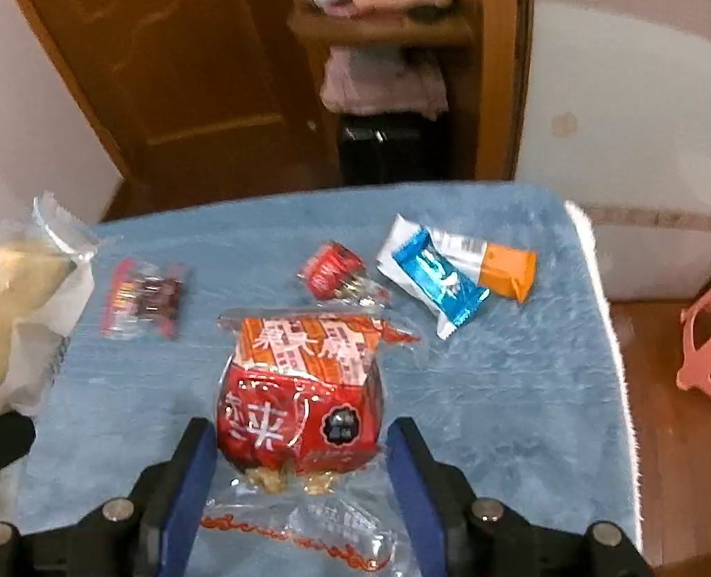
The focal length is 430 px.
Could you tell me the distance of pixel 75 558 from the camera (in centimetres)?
5.2

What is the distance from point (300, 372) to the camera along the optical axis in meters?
0.105

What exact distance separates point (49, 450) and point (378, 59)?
0.997 m

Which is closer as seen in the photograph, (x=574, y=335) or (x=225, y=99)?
(x=574, y=335)

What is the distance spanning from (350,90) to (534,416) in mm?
826

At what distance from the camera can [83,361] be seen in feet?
1.137

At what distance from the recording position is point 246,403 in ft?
0.338

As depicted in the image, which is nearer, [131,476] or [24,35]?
[131,476]

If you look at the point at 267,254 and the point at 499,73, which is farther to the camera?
the point at 499,73

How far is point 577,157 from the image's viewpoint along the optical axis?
684 mm

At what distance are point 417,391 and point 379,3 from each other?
64.8 cm

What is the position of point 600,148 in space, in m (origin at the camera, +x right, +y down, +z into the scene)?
(0.457, -0.261, 0.660)

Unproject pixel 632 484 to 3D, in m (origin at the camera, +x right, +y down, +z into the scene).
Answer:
(0.211, 0.137, 0.240)

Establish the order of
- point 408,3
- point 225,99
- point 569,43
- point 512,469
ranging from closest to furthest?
point 512,469
point 569,43
point 408,3
point 225,99

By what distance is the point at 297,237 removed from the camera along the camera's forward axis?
0.397 metres

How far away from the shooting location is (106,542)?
0.058 metres

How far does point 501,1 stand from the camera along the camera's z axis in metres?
0.451

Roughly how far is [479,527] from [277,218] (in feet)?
1.228

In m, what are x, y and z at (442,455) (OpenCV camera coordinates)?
(0.062, 0.113, 0.272)

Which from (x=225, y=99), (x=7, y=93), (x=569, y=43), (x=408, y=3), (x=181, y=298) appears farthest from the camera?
(x=225, y=99)

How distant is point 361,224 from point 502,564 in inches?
13.90

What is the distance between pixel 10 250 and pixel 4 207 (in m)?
1.256

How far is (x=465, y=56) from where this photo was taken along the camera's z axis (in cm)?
64.2
